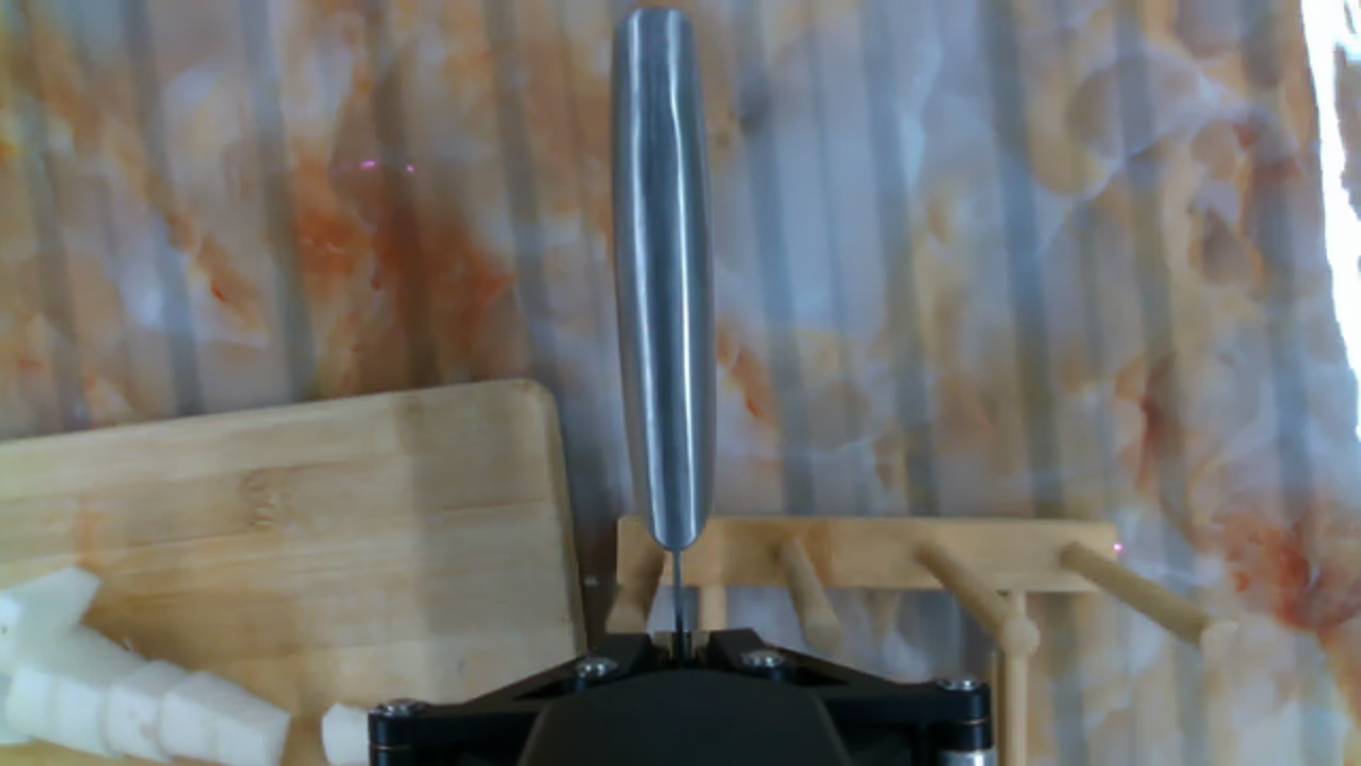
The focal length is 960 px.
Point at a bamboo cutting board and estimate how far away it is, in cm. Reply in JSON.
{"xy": [324, 543], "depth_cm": 31.0}
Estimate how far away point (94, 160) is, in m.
0.324
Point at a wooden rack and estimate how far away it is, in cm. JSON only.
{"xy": [989, 560], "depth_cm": 31.0}
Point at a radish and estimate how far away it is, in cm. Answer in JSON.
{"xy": [224, 726], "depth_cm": 29.5}
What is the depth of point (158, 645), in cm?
31.3
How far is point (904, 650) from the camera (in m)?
0.324
